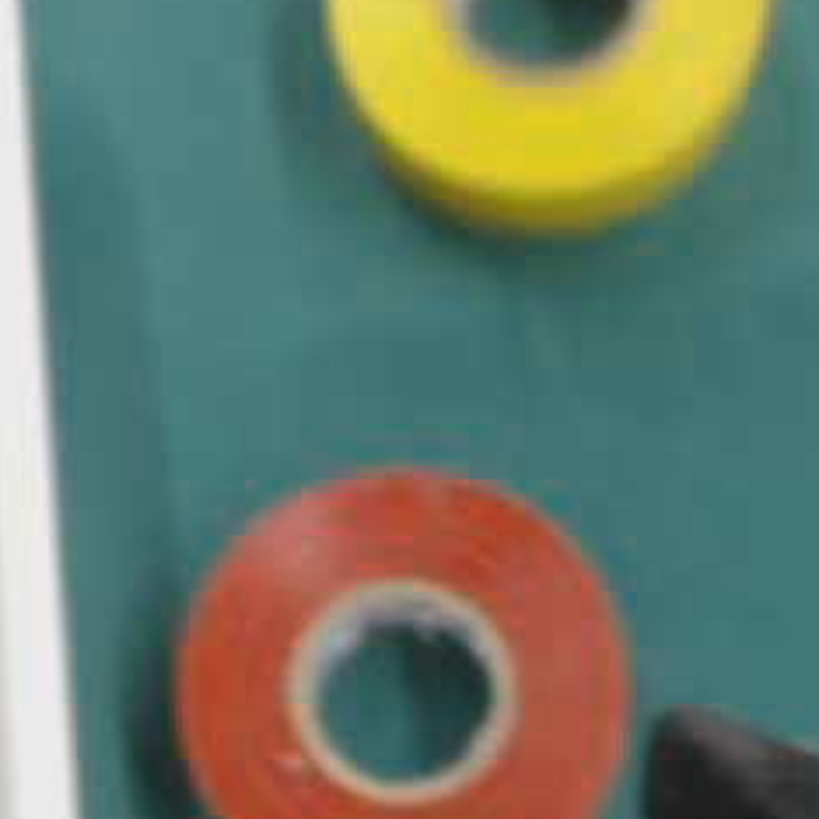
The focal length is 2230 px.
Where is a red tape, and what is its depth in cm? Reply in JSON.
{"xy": [421, 547], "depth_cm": 37.0}
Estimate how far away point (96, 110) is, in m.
0.408
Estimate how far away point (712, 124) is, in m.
0.381
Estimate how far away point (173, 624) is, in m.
0.392
